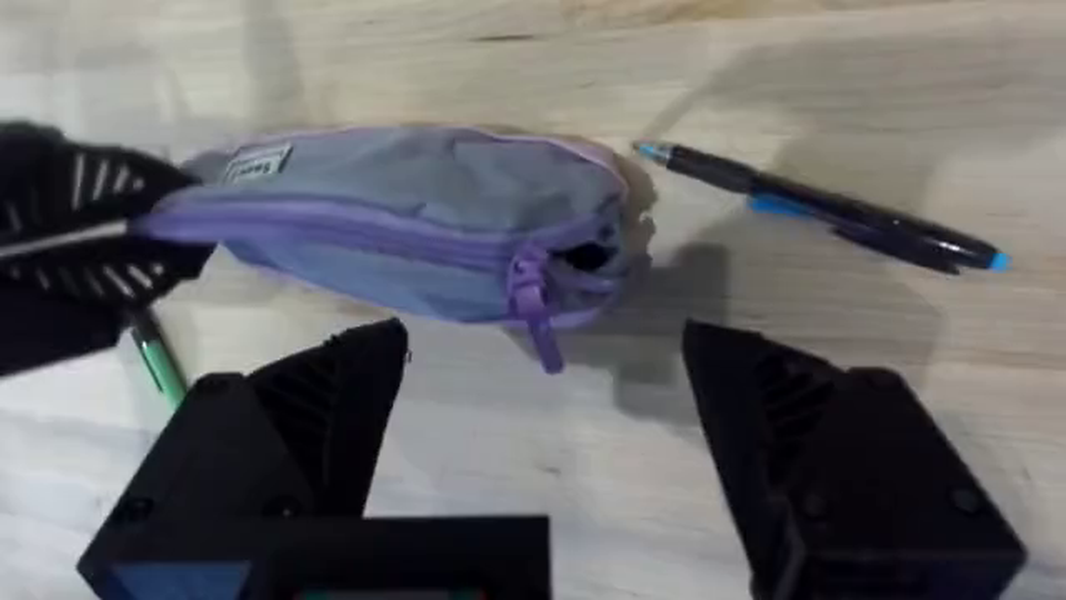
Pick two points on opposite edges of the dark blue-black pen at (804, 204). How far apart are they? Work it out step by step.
True size ~ 14.9 cm
Endpoints: (635, 150), (1004, 269)
Size in pixels = sqrt((1004 - 635)**2 + (269 - 150)**2) = 388 px
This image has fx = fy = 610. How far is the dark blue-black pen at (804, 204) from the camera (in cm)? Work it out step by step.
Depth = focal length * true size / size in pixels = 610 * 14.9 / 388 = 23.4 cm
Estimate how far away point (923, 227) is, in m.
0.235
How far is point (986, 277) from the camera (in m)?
0.238
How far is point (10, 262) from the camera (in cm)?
22.2
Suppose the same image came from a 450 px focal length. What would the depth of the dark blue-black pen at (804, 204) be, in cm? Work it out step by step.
Depth = focal length * true size / size in pixels = 450 * 14.9 / 388 = 17.3 cm
